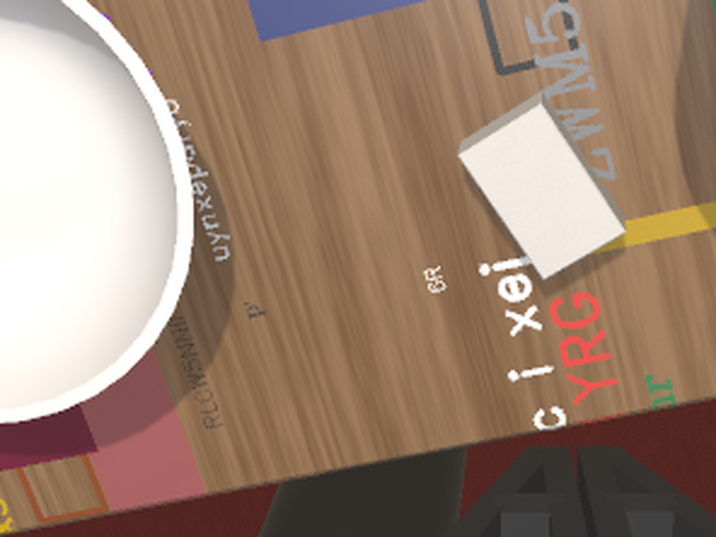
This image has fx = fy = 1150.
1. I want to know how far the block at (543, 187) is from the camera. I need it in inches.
Roughly 9 in
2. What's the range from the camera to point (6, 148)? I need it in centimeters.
Roughly 24 cm
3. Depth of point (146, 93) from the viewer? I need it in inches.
Roughly 8 in
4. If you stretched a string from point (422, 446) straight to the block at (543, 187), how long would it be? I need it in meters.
Roughly 0.07 m
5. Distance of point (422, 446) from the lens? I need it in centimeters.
Roughly 26 cm
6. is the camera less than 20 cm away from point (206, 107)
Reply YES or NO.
NO
